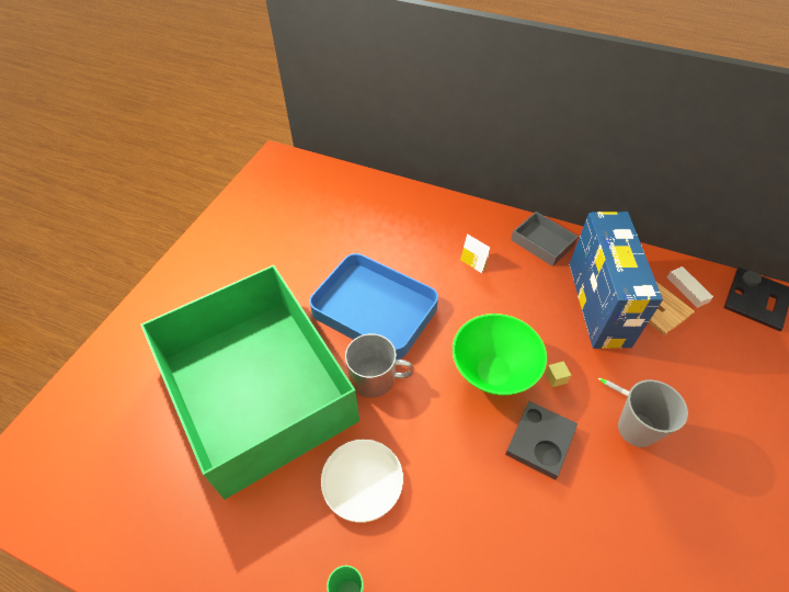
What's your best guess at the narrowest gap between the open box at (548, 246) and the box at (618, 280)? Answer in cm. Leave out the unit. 2
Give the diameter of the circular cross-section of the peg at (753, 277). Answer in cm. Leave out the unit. 3
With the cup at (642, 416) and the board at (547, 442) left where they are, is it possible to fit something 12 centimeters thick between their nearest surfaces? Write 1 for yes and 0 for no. 0
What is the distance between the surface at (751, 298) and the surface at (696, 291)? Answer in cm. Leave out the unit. 11
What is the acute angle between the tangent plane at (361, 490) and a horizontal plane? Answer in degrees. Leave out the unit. 0
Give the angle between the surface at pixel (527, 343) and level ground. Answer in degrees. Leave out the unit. 57
